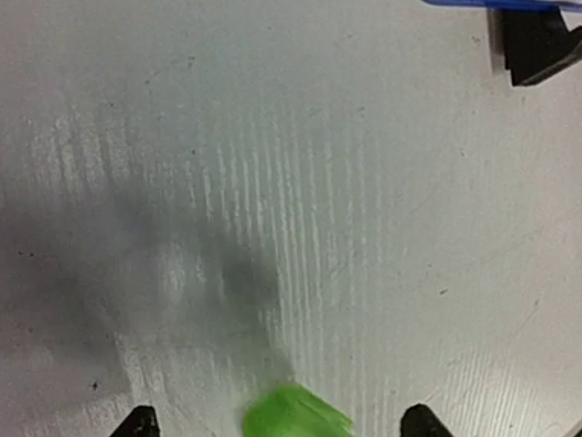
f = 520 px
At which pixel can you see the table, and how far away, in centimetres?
(x=87, y=22), 8 centimeters
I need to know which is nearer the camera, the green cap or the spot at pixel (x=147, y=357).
the spot at pixel (x=147, y=357)
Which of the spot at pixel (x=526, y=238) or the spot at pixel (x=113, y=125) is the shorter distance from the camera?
the spot at pixel (x=113, y=125)
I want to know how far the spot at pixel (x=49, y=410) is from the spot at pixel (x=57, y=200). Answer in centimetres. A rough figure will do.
5 centimeters
